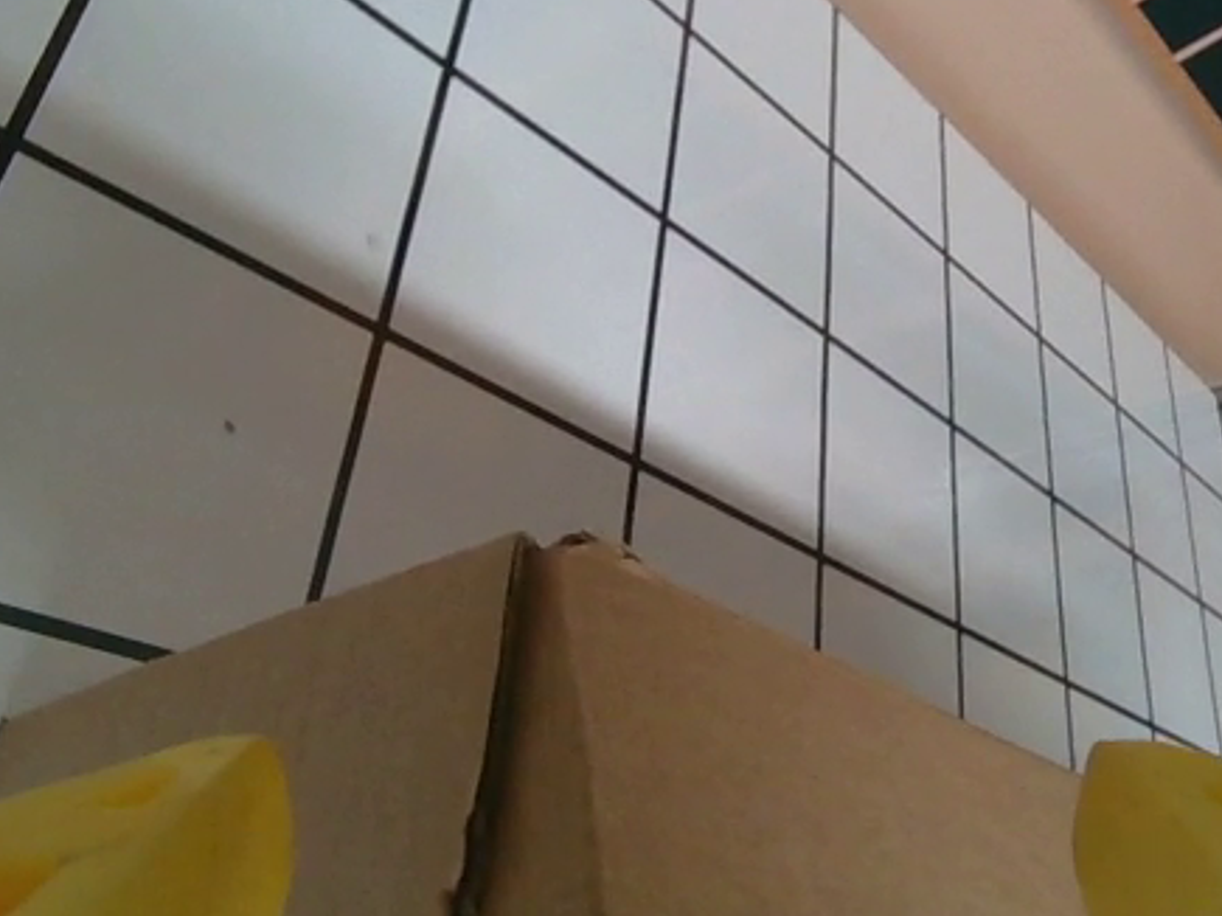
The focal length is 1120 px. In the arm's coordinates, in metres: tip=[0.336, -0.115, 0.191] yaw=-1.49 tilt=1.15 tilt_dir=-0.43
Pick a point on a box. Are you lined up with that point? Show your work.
Box: pixel (605, 819)
Where the gripper would land, going straight down: (528, 809)
Error right in the image ≈ 0.004 m
Error up in the image ≈ -0.001 m
Image right, in the arm's axes = (cos(yaw), sin(yaw)) = (cos(-1.49), sin(-1.49)) = (0.081, -0.997)
Image up, in the arm's axes = (-sin(yaw), cos(yaw)) = (0.997, 0.081)
Move = error right × image right + error up × image up = 0.004 × (0.081, -0.997) + (-0.001) × (0.997, 0.081) = (-0.001, -0.004) m
New position = tip + move = (0.336, -0.115) + (-0.001, -0.004) = (0.335, -0.119) m
Distance to move = √((-0.001)² + (-0.004)²) = 0.004 m
Lined up (within 0.02 m)? 0.004 < 0.02, so yes
